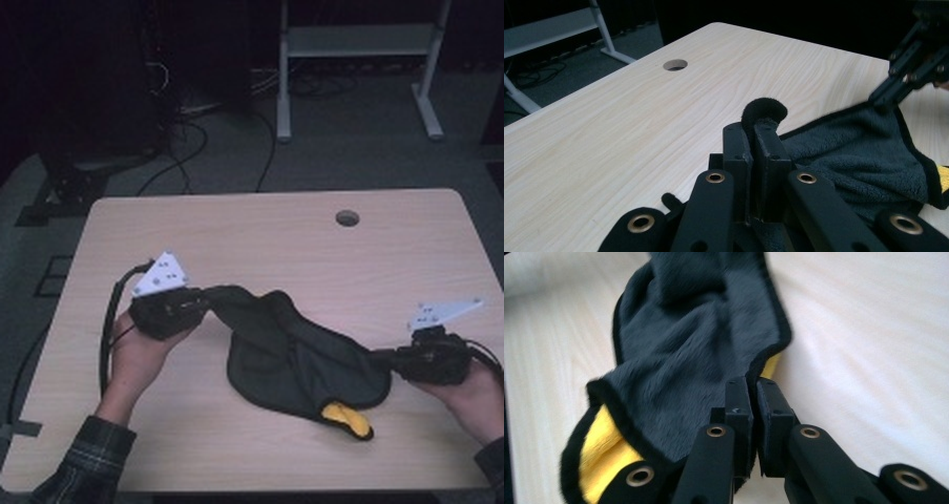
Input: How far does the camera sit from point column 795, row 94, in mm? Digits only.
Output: 383
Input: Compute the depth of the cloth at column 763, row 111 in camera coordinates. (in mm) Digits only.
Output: 140
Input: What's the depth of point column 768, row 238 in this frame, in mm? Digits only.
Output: 206
